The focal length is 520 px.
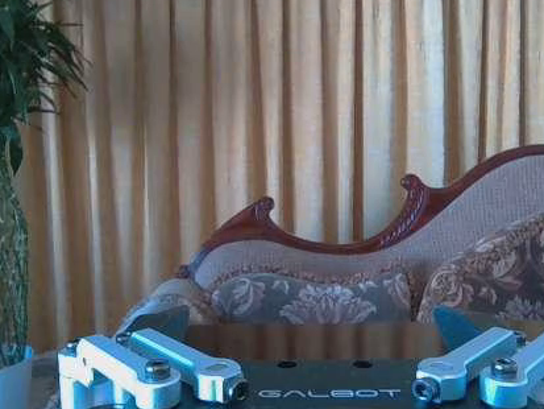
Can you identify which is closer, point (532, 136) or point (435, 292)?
point (435, 292)

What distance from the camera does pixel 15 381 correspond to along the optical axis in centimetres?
189.0

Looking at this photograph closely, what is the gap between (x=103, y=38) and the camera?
8.031 ft

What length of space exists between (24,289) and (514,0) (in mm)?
2493

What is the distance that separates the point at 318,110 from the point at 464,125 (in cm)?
71.5

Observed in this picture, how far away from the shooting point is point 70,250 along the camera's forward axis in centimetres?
254.6

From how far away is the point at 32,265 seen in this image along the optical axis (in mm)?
2553

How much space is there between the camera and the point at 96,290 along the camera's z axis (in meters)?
2.561

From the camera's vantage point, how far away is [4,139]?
1.848 metres

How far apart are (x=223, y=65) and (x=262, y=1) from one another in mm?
349

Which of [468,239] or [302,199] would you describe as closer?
[468,239]

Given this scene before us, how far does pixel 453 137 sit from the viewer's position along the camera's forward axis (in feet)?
8.119

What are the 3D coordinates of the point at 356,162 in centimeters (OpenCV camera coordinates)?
(40.7, -20.1, 249.2)

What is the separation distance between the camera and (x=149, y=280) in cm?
259.9

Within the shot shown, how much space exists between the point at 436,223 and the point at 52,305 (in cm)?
185.9

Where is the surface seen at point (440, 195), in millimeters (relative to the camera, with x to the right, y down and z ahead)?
(649, -33, 1976)

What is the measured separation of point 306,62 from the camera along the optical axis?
96.09 inches

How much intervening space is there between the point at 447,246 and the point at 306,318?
613mm

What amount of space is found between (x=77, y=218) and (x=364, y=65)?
5.134 feet

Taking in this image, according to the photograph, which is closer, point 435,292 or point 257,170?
point 435,292

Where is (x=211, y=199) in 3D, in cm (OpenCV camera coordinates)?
(-29.5, -2.3, 254.7)
